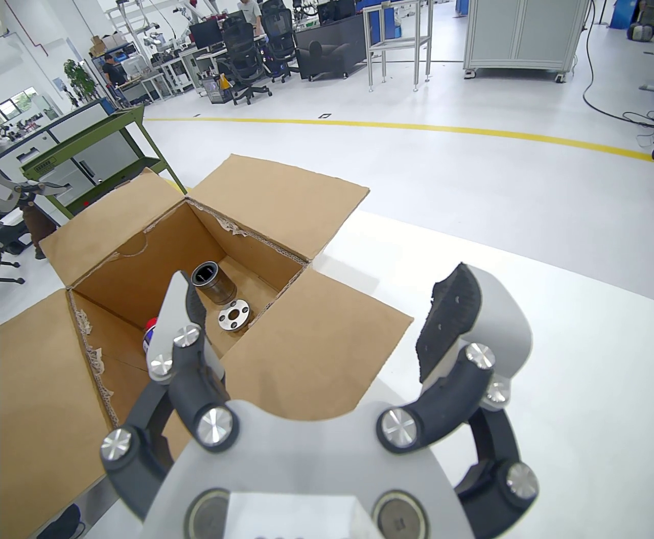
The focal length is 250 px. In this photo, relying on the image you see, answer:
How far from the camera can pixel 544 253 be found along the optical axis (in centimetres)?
99.6

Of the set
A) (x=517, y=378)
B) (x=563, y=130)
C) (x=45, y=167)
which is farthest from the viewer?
(x=563, y=130)

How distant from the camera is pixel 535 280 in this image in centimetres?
33.9

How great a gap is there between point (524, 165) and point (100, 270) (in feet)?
6.526

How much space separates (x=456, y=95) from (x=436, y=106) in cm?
30.1

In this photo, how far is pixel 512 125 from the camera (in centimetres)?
168.2

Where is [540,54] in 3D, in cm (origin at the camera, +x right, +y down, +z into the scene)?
(208.1, -188.8, 191.9)

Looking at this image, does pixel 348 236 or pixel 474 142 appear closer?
pixel 348 236

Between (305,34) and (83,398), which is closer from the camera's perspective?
(83,398)

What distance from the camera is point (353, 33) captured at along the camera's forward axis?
3.208m

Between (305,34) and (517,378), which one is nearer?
(517,378)

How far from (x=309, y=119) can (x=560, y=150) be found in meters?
2.251

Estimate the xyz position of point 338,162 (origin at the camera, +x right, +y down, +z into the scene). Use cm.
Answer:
(18.9, -79.1, 193.1)

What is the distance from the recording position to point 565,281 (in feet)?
1.065

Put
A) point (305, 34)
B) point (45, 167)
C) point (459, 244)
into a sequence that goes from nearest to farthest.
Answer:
1. point (459, 244)
2. point (45, 167)
3. point (305, 34)

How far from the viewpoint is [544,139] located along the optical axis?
1.484m

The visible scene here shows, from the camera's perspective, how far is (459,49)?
10.565 feet

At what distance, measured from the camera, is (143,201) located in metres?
0.436

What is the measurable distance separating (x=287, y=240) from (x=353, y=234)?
0.237 meters

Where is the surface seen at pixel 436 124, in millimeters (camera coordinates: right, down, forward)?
(1018, -1141, 1947)

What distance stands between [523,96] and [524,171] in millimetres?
1243

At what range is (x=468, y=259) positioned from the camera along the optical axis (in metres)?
0.391

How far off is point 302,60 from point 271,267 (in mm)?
4492
